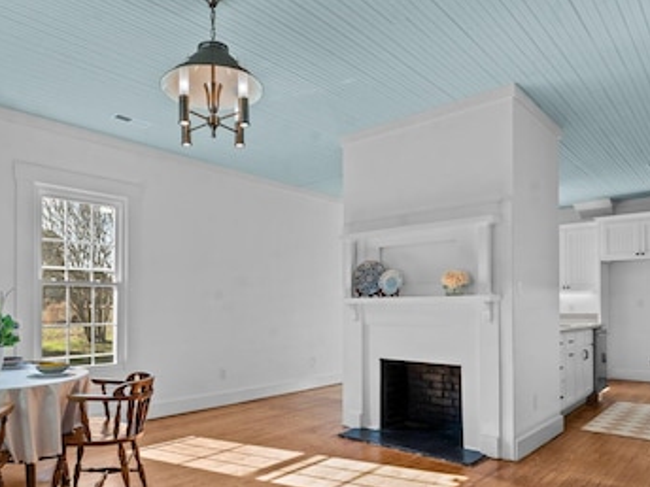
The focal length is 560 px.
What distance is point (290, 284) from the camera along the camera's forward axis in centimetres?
783

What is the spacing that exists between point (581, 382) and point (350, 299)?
3029 mm

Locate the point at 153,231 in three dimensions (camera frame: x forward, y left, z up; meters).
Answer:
(5.98, 1.89, 0.12)

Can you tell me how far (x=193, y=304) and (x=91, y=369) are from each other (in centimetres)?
148

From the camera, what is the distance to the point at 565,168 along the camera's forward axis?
7.35m

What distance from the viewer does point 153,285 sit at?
5.91m

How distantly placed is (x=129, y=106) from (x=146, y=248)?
1623 millimetres

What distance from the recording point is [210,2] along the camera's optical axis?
3260 millimetres

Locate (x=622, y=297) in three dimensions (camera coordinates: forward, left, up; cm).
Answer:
(926, -463, -90)

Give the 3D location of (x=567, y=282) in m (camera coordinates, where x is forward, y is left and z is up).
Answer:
(9.15, -3.75, -0.65)

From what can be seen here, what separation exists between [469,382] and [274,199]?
3956 millimetres

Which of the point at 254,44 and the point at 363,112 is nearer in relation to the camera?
the point at 254,44

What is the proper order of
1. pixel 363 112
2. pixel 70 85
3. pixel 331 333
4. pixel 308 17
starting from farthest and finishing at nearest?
pixel 331 333 > pixel 363 112 > pixel 70 85 > pixel 308 17

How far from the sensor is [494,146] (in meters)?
4.79

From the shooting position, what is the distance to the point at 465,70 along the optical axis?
14.5ft

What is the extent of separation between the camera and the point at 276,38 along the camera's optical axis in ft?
12.4

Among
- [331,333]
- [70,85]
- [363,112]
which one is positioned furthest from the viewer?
[331,333]

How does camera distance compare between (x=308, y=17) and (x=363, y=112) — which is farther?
(x=363, y=112)

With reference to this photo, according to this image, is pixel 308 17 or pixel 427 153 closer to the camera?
pixel 308 17

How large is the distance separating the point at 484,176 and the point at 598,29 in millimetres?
1284

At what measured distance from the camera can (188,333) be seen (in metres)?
6.23

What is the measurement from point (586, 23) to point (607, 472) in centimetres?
305

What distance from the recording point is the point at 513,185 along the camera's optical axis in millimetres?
4657
